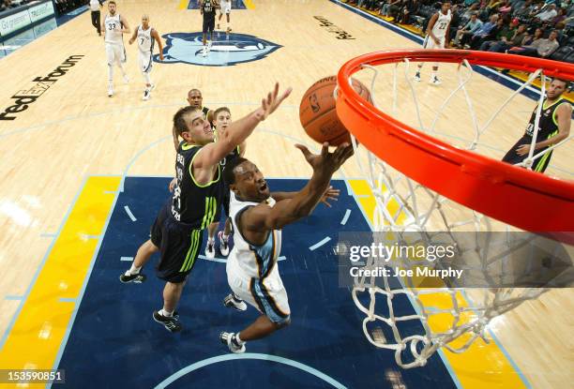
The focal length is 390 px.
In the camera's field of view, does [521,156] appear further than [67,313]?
Yes

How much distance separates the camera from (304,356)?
3.00m

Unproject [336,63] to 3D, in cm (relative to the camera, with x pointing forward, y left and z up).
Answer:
(1042, -130, 347)

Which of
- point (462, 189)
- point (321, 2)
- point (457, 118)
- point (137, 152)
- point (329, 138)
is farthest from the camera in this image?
point (321, 2)

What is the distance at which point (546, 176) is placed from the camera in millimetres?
1286

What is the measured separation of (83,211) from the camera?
443 cm

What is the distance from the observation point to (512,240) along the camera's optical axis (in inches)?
95.2

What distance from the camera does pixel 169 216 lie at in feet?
9.68

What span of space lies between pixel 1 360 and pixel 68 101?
5.79 meters

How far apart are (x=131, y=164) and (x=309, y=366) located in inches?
149

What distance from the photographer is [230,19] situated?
51.1 ft

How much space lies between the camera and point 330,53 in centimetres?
1125

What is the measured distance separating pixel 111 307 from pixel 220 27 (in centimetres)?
1275

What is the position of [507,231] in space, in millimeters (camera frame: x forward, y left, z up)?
(2225, -1245, -211)

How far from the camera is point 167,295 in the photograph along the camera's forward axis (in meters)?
2.96

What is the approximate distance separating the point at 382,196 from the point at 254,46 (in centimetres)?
1050

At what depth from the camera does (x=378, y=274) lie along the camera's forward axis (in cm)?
370

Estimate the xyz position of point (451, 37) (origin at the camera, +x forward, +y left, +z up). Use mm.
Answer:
(12664, -5282, 5026)

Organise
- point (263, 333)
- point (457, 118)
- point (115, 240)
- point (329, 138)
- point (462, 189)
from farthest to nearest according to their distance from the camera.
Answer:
point (457, 118)
point (115, 240)
point (263, 333)
point (329, 138)
point (462, 189)

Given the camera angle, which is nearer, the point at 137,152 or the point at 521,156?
the point at 521,156

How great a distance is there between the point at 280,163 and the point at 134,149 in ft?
7.17

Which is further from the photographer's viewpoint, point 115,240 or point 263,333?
point 115,240

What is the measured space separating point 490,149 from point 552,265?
430 cm
